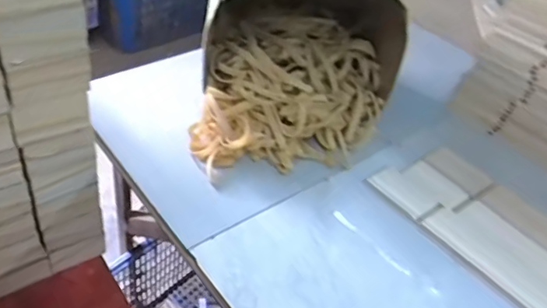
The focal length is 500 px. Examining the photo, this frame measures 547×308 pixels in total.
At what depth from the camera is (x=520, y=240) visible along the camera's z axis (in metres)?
0.747

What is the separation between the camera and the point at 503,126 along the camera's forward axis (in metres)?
0.893

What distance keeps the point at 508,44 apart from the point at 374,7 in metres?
0.221

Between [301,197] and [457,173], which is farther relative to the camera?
[457,173]

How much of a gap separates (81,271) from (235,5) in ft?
1.767

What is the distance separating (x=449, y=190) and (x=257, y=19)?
16.66 inches

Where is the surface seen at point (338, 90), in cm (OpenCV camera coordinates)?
(10.2, -10.5, 84.3)

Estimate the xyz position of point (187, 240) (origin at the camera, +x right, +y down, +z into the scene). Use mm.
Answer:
(-115, 114, 652)

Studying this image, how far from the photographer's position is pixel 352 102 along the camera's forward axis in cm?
85.5

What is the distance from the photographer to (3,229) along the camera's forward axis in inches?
27.58

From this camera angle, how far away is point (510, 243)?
0.742m

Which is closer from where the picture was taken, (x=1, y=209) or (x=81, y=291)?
(x=1, y=209)

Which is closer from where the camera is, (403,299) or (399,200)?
(403,299)

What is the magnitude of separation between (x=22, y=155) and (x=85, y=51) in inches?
6.78

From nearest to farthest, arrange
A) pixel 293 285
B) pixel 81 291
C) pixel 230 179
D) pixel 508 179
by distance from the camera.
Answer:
pixel 293 285 → pixel 230 179 → pixel 81 291 → pixel 508 179

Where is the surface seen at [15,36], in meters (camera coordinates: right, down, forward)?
(-0.289, -0.133, 0.526)

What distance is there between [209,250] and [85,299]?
306mm

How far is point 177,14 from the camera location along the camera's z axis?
2.122 m

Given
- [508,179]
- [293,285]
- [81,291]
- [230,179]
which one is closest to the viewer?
[293,285]

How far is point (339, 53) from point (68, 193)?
20.24 inches

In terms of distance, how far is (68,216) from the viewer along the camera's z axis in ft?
2.530

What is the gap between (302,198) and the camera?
0.738m

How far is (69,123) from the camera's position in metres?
0.644
